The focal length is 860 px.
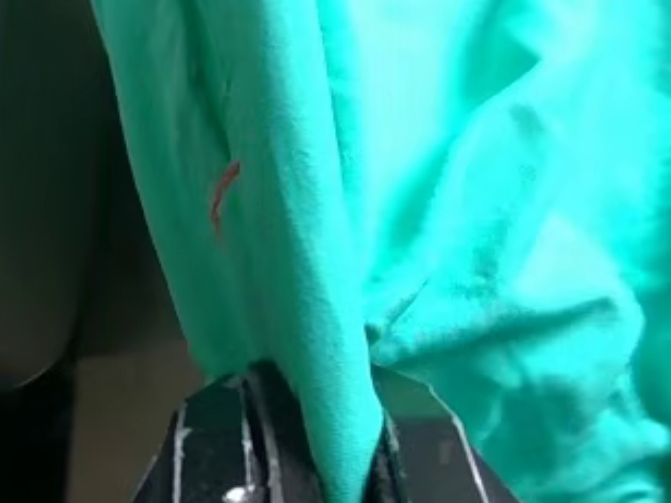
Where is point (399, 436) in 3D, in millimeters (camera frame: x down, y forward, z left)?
(16, 75, -5)

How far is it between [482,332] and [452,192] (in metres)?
0.020

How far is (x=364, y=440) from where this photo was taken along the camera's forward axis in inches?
2.91

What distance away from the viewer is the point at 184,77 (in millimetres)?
106

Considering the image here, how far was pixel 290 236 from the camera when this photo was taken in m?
0.078

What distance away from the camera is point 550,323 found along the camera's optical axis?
0.377 ft

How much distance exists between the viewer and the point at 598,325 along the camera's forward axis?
119 millimetres

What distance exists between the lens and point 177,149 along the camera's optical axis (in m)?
0.107

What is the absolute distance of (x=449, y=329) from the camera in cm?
10.9

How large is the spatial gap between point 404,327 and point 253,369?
28 mm

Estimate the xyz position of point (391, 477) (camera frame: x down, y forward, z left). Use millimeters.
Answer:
(19, 72, -5)

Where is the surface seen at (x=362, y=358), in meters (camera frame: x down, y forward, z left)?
(0.010, 0.076, -0.002)

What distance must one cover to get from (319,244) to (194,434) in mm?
20

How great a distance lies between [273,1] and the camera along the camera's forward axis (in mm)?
82

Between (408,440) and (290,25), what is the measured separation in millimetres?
40

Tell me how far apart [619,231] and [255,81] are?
0.073m

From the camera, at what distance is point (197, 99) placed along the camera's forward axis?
0.105m
